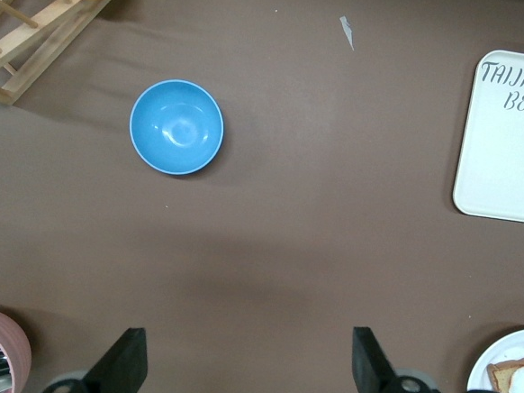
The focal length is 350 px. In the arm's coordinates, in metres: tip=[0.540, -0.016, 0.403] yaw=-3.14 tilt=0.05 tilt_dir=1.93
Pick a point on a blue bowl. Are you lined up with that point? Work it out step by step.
Blue bowl: pixel (176, 123)
Spot straight below the gripper: (262, 206)
Offset right in the picture ≈ -0.129 m
Offset up in the picture ≈ 0.132 m
Picture right, in the arm's axes = (cos(yaw), sin(yaw)) = (cos(-3.14), sin(-3.14)) = (-1.000, -0.002)
Picture up, in the arm's axes = (-sin(yaw), cos(yaw)) = (0.002, -1.000)
Move = offset right × picture right + offset up × picture up = -0.129 × (-1.000, -0.002) + 0.132 × (0.002, -1.000) = (0.129, -0.132) m
Target = tip + move = (0.540, -0.016) + (0.129, -0.132) = (0.669, -0.148) m
Distance to move = √(0.129² + (-0.132)²) = 0.185 m
Lined up (within 0.02 m)? 0.185 ≥ 0.02, so no
